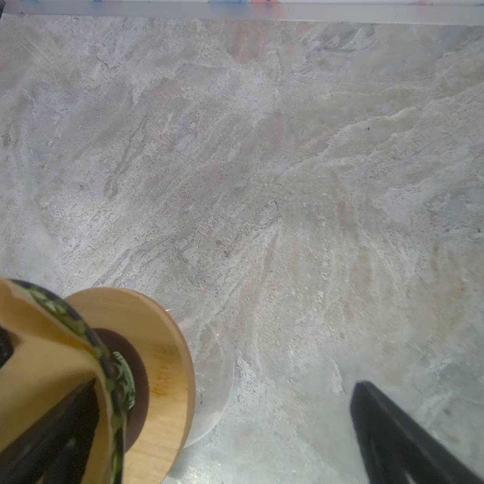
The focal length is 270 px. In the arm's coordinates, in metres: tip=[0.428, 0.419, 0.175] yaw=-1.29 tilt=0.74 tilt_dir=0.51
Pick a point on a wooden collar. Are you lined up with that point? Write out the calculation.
Wooden collar: at (160, 335)
Spot straight below the gripper: (258, 345)
Offset right in the image ≈ -0.038 m
Offset up in the image ≈ 0.017 m
Image right, in the arm's axes = (cos(yaw), sin(yaw)) = (cos(-1.29), sin(-1.29)) = (0.277, -0.961)
Image up, in the arm's axes = (-sin(yaw), cos(yaw)) = (0.961, 0.277)
Move = offset right × image right + offset up × image up = -0.038 × (0.277, -0.961) + 0.017 × (0.961, 0.277) = (0.006, 0.041) m
Goal = tip + move = (0.428, 0.419) + (0.006, 0.041) = (0.434, 0.460) m
Distance to move = √(0.006² + 0.041²) = 0.041 m
Lined up (within 0.02 m)? 0.041 ≥ 0.02, so no
